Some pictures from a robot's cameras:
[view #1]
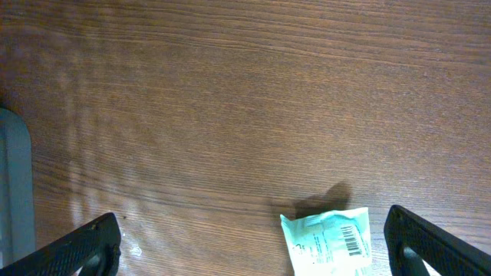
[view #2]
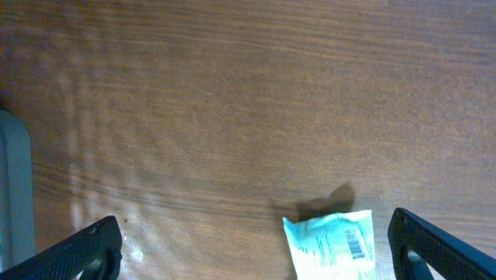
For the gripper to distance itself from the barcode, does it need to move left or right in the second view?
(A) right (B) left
B
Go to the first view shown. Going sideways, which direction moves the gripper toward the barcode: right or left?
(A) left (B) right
B
